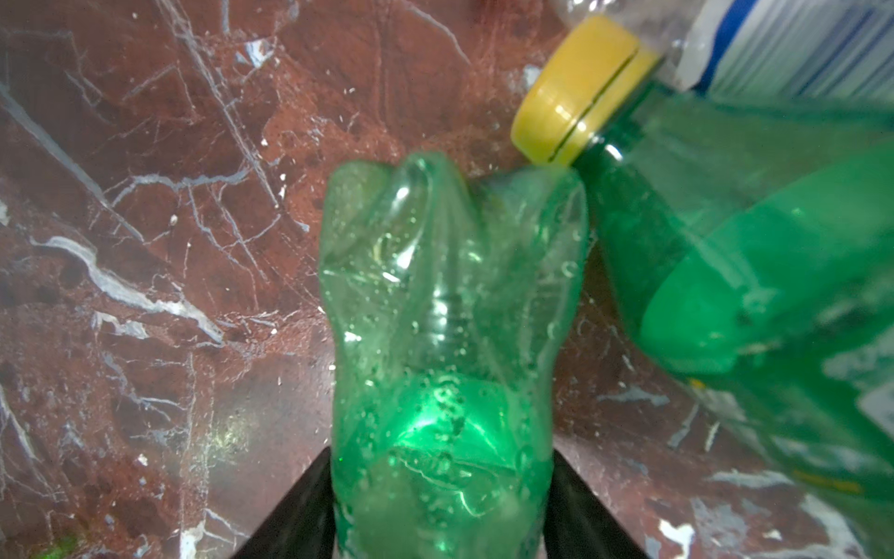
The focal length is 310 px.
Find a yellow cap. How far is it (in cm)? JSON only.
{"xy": [600, 64], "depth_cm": 6.2}
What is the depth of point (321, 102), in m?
0.12
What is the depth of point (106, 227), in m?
0.15
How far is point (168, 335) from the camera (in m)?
0.15
